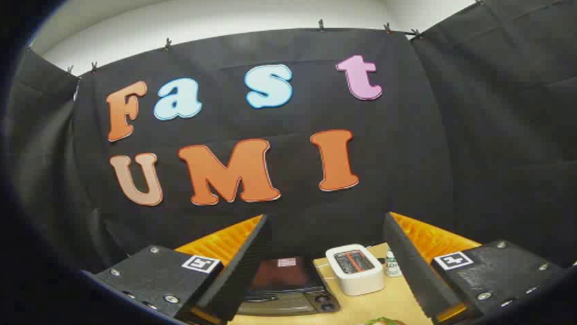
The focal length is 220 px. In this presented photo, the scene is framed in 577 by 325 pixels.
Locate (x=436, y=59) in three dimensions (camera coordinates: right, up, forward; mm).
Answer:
(794, 635, 903)

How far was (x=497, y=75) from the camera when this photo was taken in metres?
0.593

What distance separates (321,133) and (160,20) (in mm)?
2011

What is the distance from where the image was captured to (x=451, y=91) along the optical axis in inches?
33.93

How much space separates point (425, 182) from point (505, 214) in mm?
470

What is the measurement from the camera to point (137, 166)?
2.836 ft

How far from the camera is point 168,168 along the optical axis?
880mm

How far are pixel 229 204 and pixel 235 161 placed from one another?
20.4cm

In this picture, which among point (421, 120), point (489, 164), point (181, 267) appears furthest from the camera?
point (421, 120)

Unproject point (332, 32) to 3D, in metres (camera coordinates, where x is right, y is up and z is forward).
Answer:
(0.201, 0.774, 0.970)

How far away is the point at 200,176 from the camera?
0.880 m

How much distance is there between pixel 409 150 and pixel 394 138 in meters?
0.103

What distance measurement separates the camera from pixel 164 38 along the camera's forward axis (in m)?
1.437

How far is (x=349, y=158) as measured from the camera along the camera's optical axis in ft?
3.010

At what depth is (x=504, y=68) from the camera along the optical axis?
1.782 ft

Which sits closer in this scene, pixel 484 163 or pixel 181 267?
pixel 181 267

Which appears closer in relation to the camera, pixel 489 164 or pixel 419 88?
pixel 489 164
